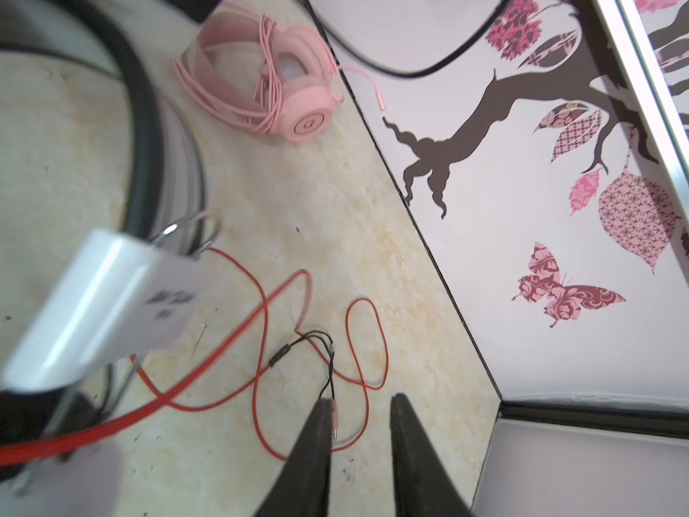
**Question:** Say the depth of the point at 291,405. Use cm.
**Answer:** In this image, the depth of the point at 291,405 is roughly 37.9cm.

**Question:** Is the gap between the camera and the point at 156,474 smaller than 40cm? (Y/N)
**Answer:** Y

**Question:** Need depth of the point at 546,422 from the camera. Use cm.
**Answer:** The estimated depth of the point at 546,422 from the camera is 66.6cm.

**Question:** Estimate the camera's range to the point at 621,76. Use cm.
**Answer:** Along the camera's viewing axis, the point at 621,76 is 39.4cm out.

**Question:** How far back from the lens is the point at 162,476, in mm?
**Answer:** From where the picture was taken, the point at 162,476 is about 288mm away.

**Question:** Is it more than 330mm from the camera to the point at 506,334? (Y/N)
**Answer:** Y

